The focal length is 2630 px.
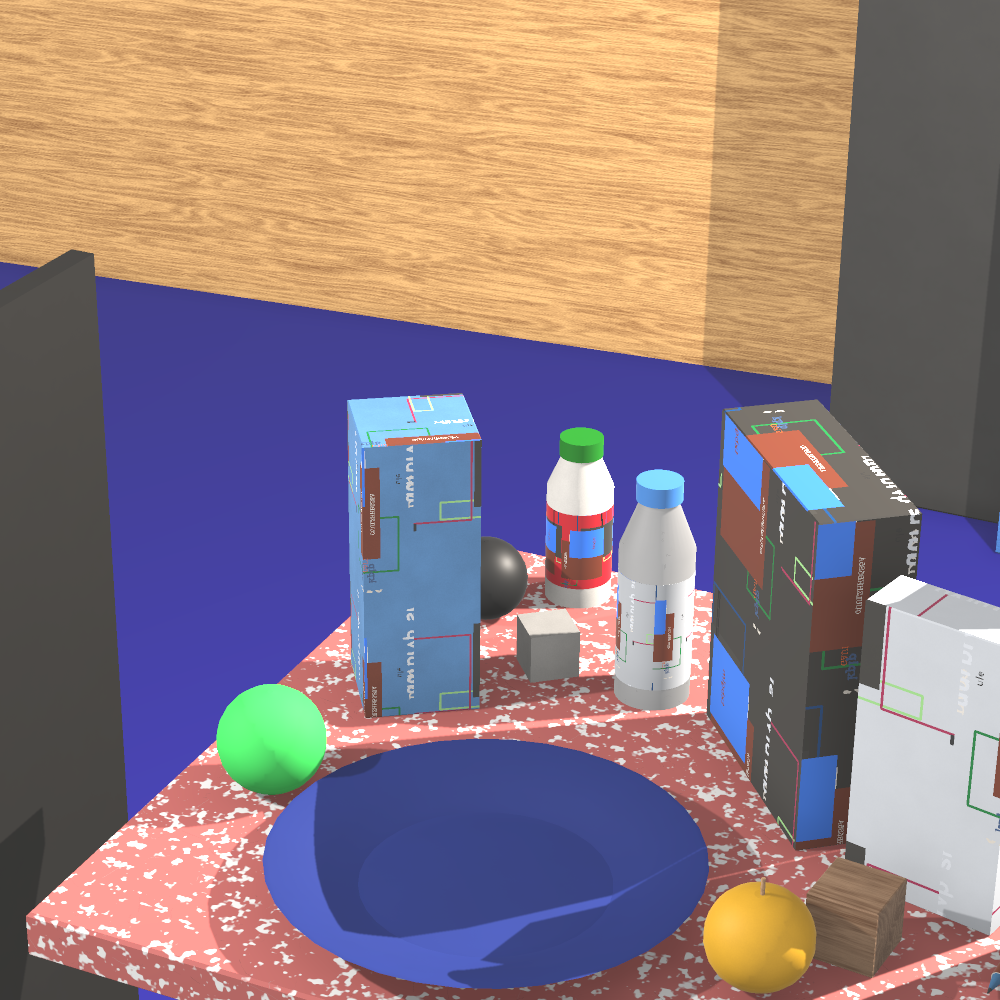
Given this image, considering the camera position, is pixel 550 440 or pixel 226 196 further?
pixel 226 196

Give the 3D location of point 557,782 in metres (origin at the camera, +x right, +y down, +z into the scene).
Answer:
(0.035, 0.171, 1.592)

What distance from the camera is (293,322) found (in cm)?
430.7

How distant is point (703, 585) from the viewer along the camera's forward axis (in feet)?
11.456

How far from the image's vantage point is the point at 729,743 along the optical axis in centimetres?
165.2

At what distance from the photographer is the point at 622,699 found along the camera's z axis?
170.5 cm

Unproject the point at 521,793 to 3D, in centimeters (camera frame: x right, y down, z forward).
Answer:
(1.3, 17.7, 158.9)

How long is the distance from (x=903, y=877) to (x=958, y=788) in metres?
0.058

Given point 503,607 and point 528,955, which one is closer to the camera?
point 528,955

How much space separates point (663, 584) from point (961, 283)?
1986 mm

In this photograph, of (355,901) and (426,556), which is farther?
(426,556)

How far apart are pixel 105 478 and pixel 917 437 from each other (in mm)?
1844

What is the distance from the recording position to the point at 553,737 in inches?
65.59

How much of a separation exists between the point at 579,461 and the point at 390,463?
210 millimetres

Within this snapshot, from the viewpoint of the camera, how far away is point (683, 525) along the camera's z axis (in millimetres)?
1657

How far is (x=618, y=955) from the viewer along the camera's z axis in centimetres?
142.3

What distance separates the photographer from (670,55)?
3969mm
